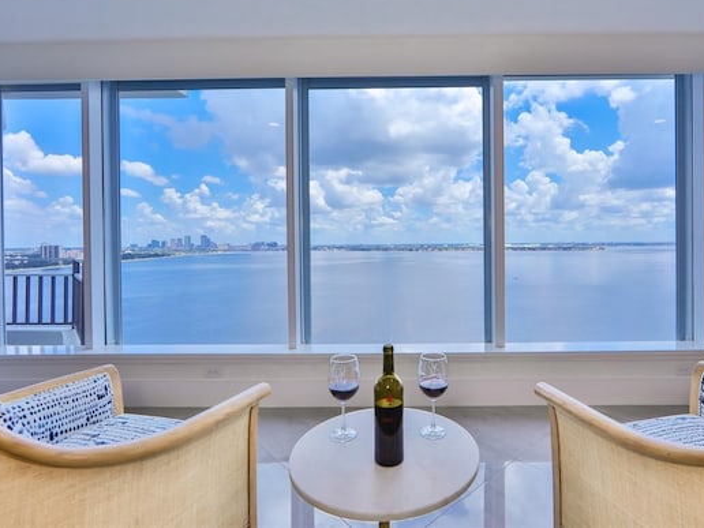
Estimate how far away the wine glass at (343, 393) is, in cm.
122.7
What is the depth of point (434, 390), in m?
1.259
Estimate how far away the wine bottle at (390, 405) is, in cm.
107.4
